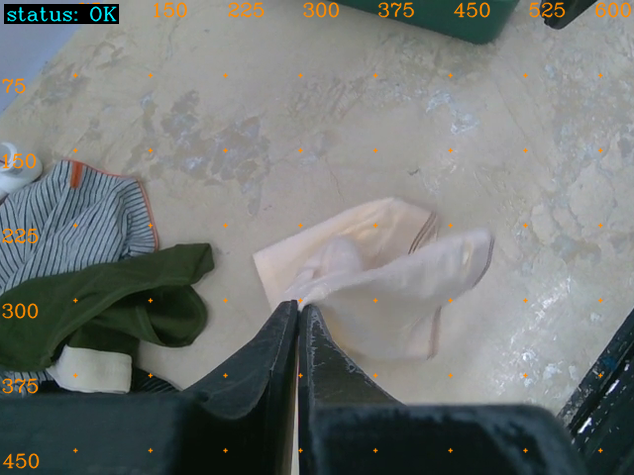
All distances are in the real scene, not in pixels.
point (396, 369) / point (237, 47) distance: 41.0 cm
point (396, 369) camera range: 42.9 cm
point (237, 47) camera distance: 51.1 cm
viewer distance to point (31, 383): 42.1 cm
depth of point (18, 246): 46.4 cm
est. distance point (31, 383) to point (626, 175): 64.1 cm
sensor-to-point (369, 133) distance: 47.5 cm
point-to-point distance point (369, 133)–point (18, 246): 40.4 cm
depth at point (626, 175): 43.9 cm
